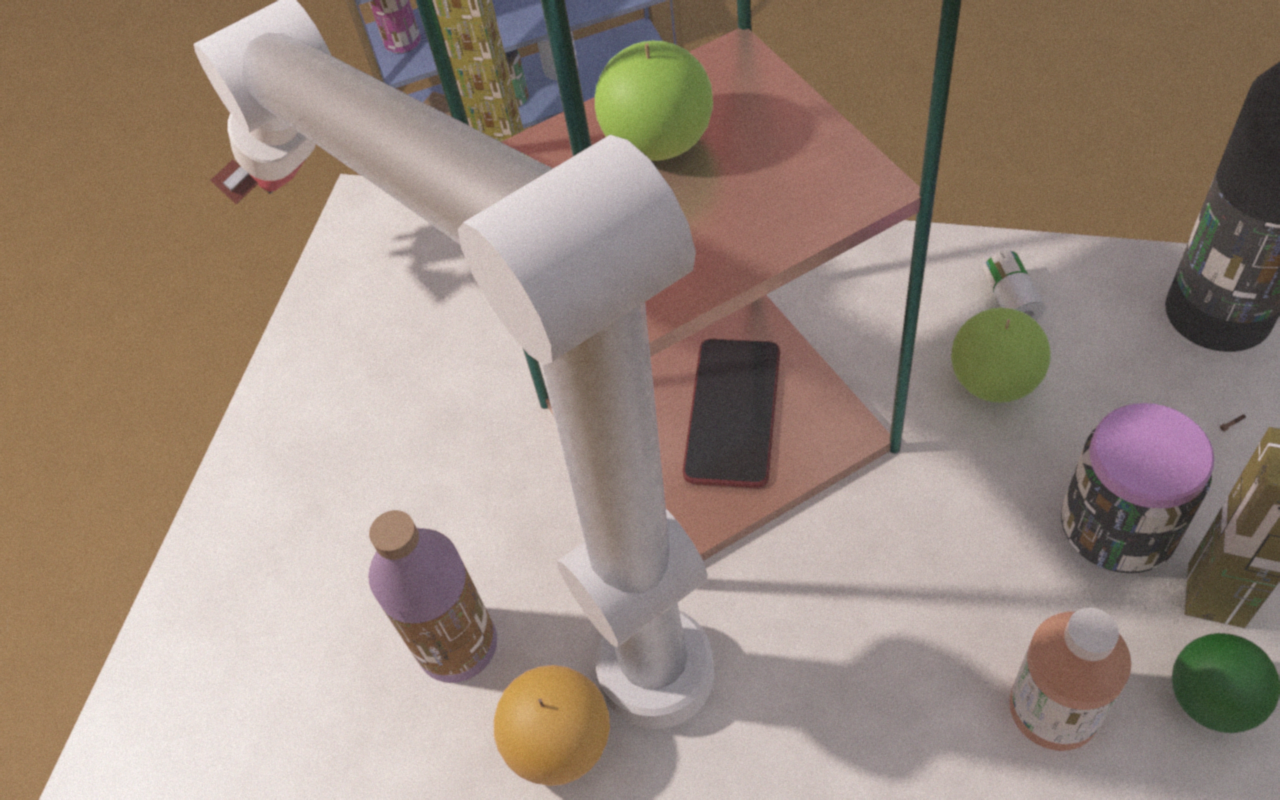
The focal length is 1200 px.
Depth to the spot at (677, 630), please. Round it.
=> 0.81 m
What depth does the camera see the spot at (810, 63) at? Round it.
=> 2.25 m
How much extra distance from the camera does the battery @ (1013, 284) have compared with the box @ (1240, 545)? Round it.
=> 0.24 m
In terms of distance from the camera, by what margin does the spot at (165, 143) exceed the bottle @ (430, 598)? Round it.
=> 1.51 m
